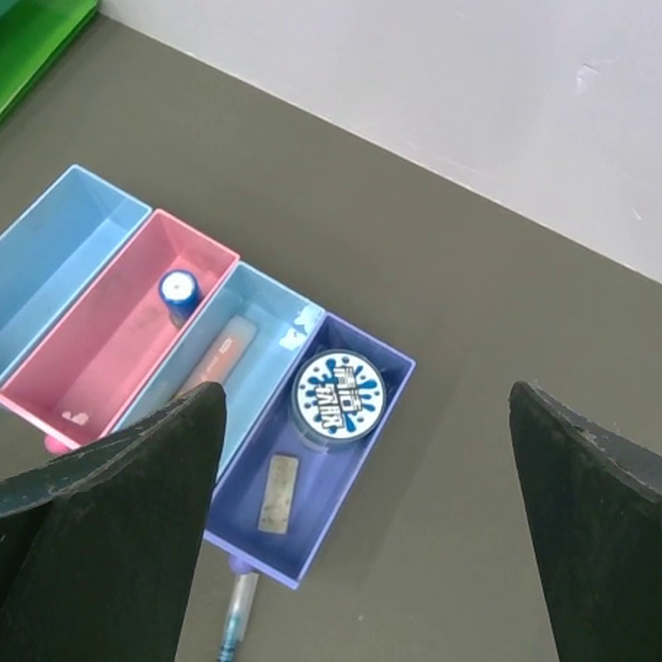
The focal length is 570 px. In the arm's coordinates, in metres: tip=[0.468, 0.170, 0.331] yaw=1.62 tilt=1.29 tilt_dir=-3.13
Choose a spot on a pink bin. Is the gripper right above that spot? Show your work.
Pink bin: at (88, 370)
Where the gripper would land: (310, 508)
Error right in the picture ≈ -0.175 m
Error up in the picture ≈ 0.098 m
Picture right, in the arm's axes = (cos(yaw), sin(yaw)) = (cos(1.62), sin(1.62)) = (-0.049, 0.999)
Picture up, in the arm's axes = (-sin(yaw), cos(yaw)) = (-0.999, -0.049)
Move = error right · picture right + error up · picture up = -0.175 · (-0.049, 0.999) + 0.098 · (-0.999, -0.049) = (-0.089, -0.180) m
Target = tip + move = (0.468, 0.170) + (-0.089, -0.180) = (0.379, -0.010) m
Distance to move = √((-0.089)² + (-0.180)²) = 0.201 m
Lined up (within 0.02 m)? 0.201 ≥ 0.02, so no
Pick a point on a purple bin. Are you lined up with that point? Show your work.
Purple bin: at (328, 473)
Where the gripper would land: (310, 508)
Error right in the picture ≈ 0.011 m
Error up in the picture ≈ 0.025 m
Picture right, in the arm's axes = (cos(yaw), sin(yaw)) = (cos(1.62), sin(1.62)) = (-0.049, 0.999)
Picture up, in the arm's axes = (-sin(yaw), cos(yaw)) = (-0.999, -0.049)
Move = error right · picture right + error up · picture up = 0.011 · (-0.049, 0.999) + 0.025 · (-0.999, -0.049) = (-0.026, 0.010) m
Target = tip + move = (0.468, 0.170) + (-0.026, 0.010) = (0.442, 0.180) m
Distance to move = √((-0.026)² + 0.010²) = 0.028 m
Lined up (within 0.02 m)? 0.028 ≥ 0.02, so no
